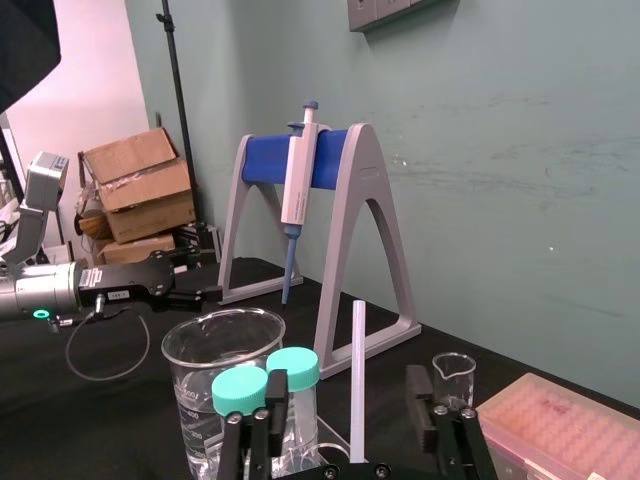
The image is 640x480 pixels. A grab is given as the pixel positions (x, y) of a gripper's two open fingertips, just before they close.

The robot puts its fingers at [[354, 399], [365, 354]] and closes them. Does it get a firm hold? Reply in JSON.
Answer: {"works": false, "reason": "too_narrow"}

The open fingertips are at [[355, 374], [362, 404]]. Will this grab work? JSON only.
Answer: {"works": false, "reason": "too_narrow"}

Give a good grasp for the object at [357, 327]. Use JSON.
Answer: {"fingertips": [[331, 389], [388, 389]]}

